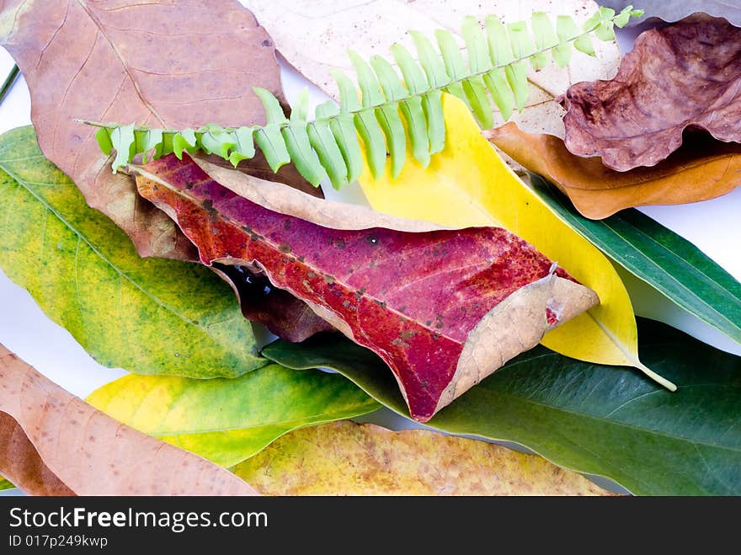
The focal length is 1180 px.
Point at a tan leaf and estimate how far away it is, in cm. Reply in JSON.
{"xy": [401, 466], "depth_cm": 29.3}
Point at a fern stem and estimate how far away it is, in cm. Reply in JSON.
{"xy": [386, 103], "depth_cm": 27.6}
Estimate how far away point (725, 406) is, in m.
0.28
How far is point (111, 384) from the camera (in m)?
0.30
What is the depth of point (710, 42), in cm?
29.2
